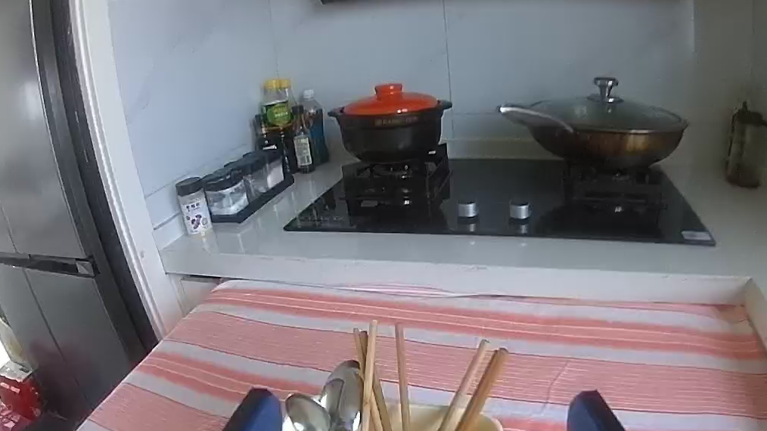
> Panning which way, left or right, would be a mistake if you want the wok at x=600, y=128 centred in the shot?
Left.
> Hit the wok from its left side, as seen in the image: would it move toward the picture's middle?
No.
